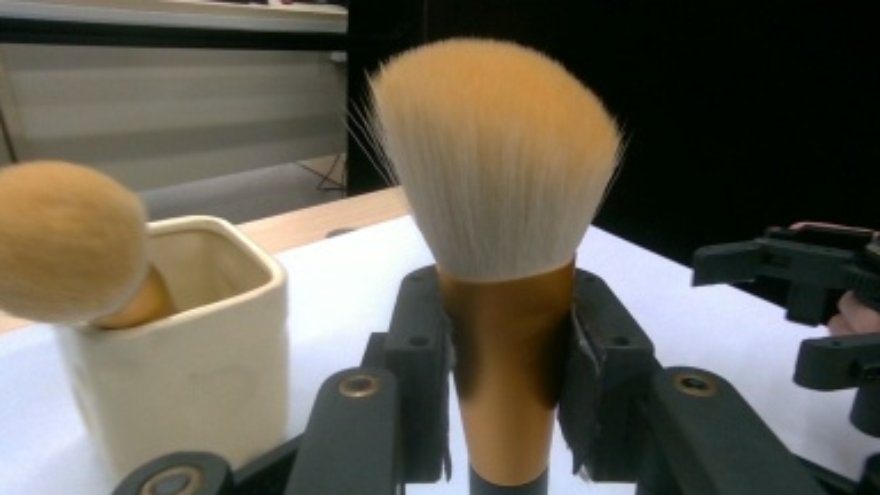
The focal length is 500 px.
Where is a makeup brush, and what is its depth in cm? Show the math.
Position in the image: (58, 269)
Endpoints: (69, 163), (69, 321)
Span in the image = 321 - 163 = 158 px
Real span ≈ 4.5 cm
Depth = focal length * real span / span in the image = 500 * 4.5 / 158 = 14.2 cm
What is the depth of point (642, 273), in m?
0.523
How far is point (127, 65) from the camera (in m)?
1.232
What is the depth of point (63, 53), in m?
1.125
